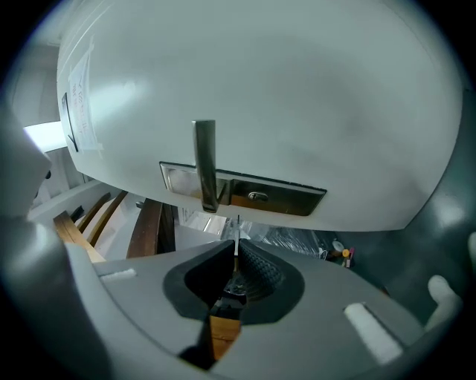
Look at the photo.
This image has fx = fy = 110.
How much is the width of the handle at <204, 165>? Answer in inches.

0.8

